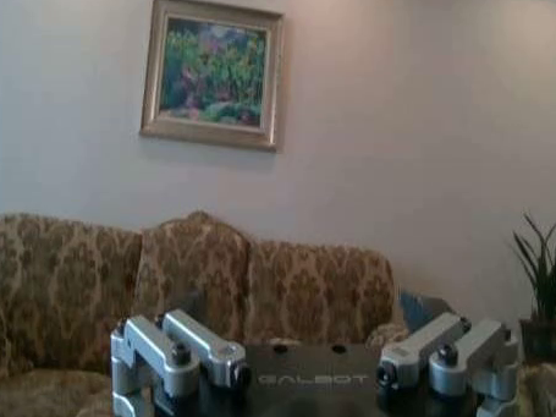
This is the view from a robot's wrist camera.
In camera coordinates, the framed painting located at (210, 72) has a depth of 7.8 ft.
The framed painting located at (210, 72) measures 2.7 ft across.
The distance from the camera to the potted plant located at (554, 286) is 7.0 ft.
